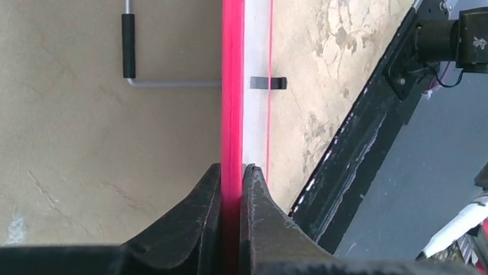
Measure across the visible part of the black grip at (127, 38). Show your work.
Real span ≈ 5.3 cm
Opposite edges: (127, 13), (129, 77)
Span in the image = √((129 - 127)² + (77 - 13)²) = 64 px
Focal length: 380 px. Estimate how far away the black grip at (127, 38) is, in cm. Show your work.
Depth = focal length · real span / span in the image = 380 · 5.3 / 64 = 31.5 cm
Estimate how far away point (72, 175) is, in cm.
30.6
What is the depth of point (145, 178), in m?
0.347
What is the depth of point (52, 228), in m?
0.300
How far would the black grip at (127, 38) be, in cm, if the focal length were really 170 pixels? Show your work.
Depth = focal length · real span / span in the image = 170 · 5.3 / 64 = 14.1 cm
